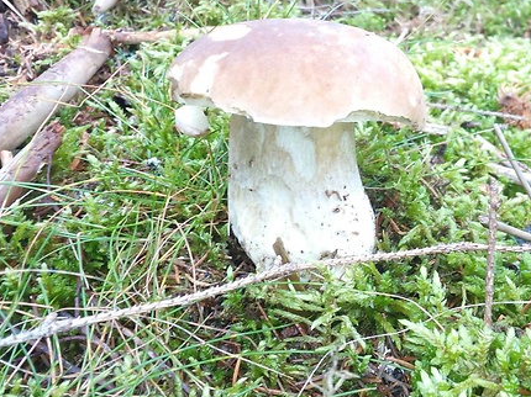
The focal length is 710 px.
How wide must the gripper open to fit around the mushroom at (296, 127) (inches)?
3.8 inches

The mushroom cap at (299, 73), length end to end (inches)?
3.6 inches

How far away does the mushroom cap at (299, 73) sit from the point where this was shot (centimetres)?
25.4 centimetres

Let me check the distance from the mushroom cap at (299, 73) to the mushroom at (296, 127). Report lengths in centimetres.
3.8 centimetres

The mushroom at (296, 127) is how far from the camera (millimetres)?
287 millimetres

